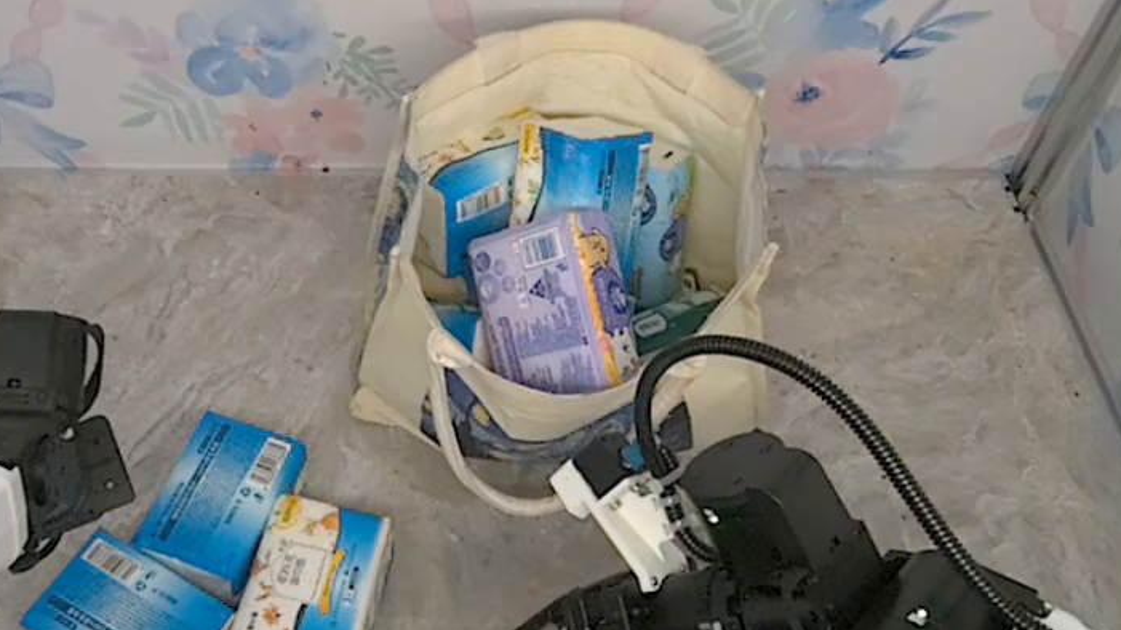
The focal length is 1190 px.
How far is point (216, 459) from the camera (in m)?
0.945
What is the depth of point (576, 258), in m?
0.833
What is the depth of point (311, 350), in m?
1.103
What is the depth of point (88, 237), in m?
1.189
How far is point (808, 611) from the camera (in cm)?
59.6
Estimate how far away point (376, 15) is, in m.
1.123
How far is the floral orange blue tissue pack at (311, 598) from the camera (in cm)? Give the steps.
Endpoints: (246, 580), (376, 615)
Physical span ≈ 9.9 cm
Apparent span = √((376 - 246)² + (615 - 580)²) = 135 px
Depth = focal length × physical span / apparent span = 1190 × 9.9 / 135 = 87.3 cm
